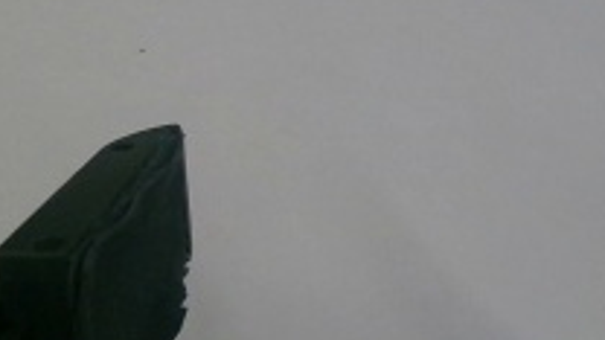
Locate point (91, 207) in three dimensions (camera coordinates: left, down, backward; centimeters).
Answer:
(2.3, 0.4, -7.3)

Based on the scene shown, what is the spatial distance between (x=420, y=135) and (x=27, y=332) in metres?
0.178

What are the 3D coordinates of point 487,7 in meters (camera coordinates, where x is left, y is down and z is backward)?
(-0.092, -0.081, -0.302)

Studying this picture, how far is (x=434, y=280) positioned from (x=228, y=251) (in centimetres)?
6.2

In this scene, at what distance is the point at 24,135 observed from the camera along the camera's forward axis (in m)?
0.187

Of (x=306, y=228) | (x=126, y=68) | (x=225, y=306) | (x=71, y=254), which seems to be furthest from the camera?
(x=126, y=68)

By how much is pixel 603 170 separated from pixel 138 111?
6.92 inches

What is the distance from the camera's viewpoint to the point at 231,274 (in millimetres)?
174

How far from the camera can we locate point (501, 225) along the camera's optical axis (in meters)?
0.210

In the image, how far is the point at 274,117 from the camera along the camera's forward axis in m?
0.216

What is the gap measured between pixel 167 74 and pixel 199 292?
82 millimetres

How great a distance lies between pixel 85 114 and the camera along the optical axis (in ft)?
0.648

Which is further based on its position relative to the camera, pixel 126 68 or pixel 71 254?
pixel 126 68

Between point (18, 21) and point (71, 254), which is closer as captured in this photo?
point (71, 254)

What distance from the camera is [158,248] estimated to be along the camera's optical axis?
8.4 cm

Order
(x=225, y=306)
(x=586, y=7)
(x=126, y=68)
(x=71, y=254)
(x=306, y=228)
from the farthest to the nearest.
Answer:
(x=586, y=7)
(x=126, y=68)
(x=306, y=228)
(x=225, y=306)
(x=71, y=254)

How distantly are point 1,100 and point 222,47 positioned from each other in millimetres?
75

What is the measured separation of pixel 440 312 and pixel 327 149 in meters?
0.065

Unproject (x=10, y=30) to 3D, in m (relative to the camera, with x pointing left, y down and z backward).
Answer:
(0.095, -0.046, -0.212)

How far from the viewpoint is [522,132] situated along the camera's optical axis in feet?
0.804

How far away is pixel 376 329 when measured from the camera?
0.174 metres

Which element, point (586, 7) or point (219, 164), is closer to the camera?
point (219, 164)

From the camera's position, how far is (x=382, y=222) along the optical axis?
19.8 cm
